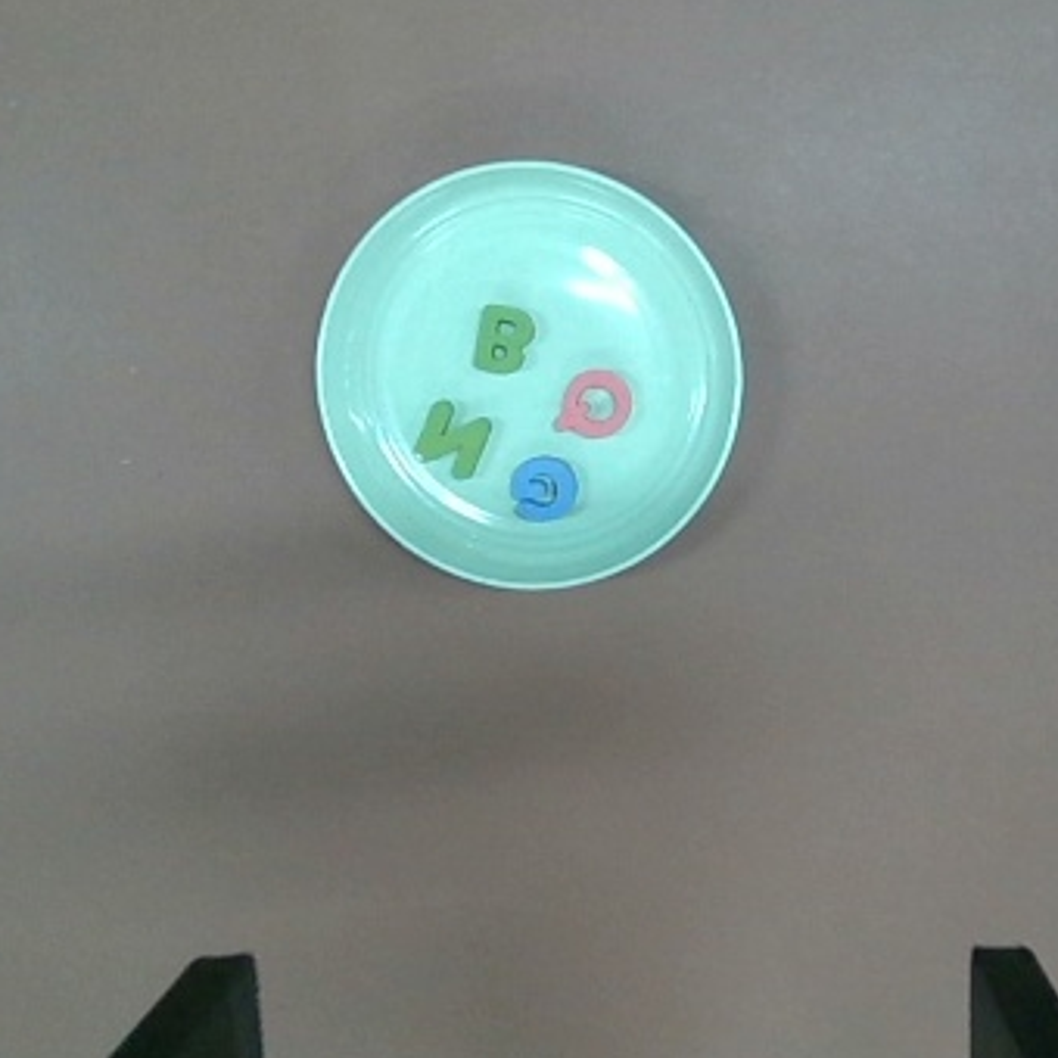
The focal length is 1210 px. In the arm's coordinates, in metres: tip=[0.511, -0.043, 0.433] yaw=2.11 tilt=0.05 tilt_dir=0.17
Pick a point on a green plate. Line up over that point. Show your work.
Green plate: at (533, 356)
Where the gripper would land: (680, 515)
Error right in the picture ≈ -0.071 m
Error up in the picture ≈ 0.075 m
Picture right, in the arm's axes = (cos(yaw), sin(yaw)) = (cos(2.11), sin(2.11)) = (-0.513, 0.858)
Picture up, in the arm's axes = (-sin(yaw), cos(yaw)) = (-0.858, -0.513)
Move = error right × picture right + error up × picture up = -0.071 × (-0.513, 0.858) + 0.075 × (-0.858, -0.513) = (-0.028, -0.099) m
Target = tip + move = (0.511, -0.043) + (-0.028, -0.099) = (0.483, -0.142) m
Length of the move = √((-0.028)² + (-0.099)²) = 0.103 m
Lined up before moving (within 0.02 m)? 0.103 ≥ 0.02, so no
